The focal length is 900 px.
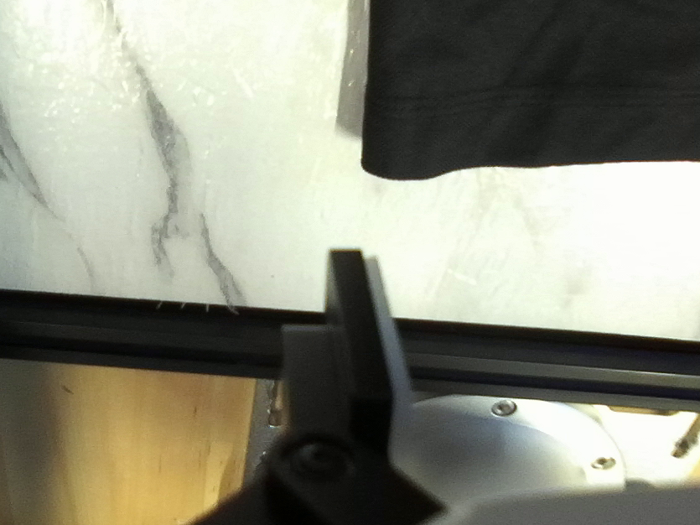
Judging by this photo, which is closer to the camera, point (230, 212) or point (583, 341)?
point (230, 212)

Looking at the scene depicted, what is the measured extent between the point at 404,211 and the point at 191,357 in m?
0.091

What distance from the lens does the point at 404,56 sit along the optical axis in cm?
25.5

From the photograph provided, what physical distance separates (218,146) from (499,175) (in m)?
0.088

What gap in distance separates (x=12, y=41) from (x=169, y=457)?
0.201 meters

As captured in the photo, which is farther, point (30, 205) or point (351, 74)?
point (30, 205)

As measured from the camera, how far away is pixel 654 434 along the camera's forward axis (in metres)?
0.385

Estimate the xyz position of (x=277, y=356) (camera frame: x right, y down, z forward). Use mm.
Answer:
(-26, 34, 325)

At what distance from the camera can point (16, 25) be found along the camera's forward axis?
25.1 cm

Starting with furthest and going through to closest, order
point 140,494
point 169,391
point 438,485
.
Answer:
point 140,494 > point 169,391 > point 438,485

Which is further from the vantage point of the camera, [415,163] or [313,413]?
[415,163]

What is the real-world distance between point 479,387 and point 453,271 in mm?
66

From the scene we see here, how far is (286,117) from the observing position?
27.7 centimetres

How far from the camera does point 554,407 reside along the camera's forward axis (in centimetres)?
37.5

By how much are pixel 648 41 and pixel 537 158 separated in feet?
0.142

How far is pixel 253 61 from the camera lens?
0.264 m

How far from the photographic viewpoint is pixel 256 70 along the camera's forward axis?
0.873 feet

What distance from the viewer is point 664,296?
33.4 centimetres

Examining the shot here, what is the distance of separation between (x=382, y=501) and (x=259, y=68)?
186 millimetres

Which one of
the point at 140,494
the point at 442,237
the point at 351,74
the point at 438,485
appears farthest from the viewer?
the point at 140,494

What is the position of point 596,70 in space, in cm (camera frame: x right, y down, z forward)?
(6.8, -5.3, 26.7)

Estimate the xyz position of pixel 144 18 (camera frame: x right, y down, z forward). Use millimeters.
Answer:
(-57, -68, 253)

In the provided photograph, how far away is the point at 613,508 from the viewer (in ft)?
0.272
